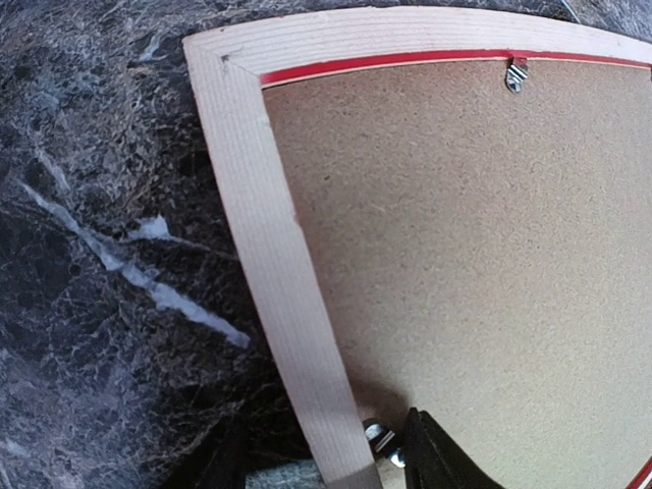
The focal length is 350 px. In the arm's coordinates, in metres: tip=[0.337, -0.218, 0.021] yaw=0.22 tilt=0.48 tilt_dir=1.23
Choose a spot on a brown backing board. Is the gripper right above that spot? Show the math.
Brown backing board: pixel (476, 216)
Where the gripper would land: (325, 431)
Gap right in the image ≈ 0.056 m
Gap up in the image ≈ 0.063 m
Image right, in the arm's axes = (cos(yaw), sin(yaw)) = (cos(0.22), sin(0.22)) = (0.976, 0.218)
Image up, in the arm's axes = (-sin(yaw), cos(yaw)) = (-0.218, 0.976)
Move = gap right × image right + gap up × image up = 0.056 × (0.976, 0.218) + 0.063 × (-0.218, 0.976) = (0.041, 0.074) m
Goal = tip + move = (0.337, -0.218) + (0.041, 0.074) = (0.378, -0.144) m
Length of the move = √(0.041² + 0.074²) = 0.085 m
Lined up (within 0.02 m)? 0.085 ≥ 0.02, so no
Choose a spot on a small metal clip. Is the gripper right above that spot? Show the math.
Small metal clip: pixel (517, 71)
Where the gripper would land: (325, 431)
Gap right in the image ≈ 0.085 m
Gap up in the image ≈ 0.123 m
Image right, in the arm's axes = (cos(yaw), sin(yaw)) = (cos(0.22), sin(0.22)) = (0.976, 0.218)
Image up, in the arm's axes = (-sin(yaw), cos(yaw)) = (-0.218, 0.976)
Move = gap right × image right + gap up × image up = 0.085 × (0.976, 0.218) + 0.123 × (-0.218, 0.976) = (0.056, 0.139) m
Goal = tip + move = (0.337, -0.218) + (0.056, 0.139) = (0.393, -0.079) m
Length of the move = √(0.056² + 0.139²) = 0.150 m
Lined up (within 0.02 m)? 0.150 ≥ 0.02, so no
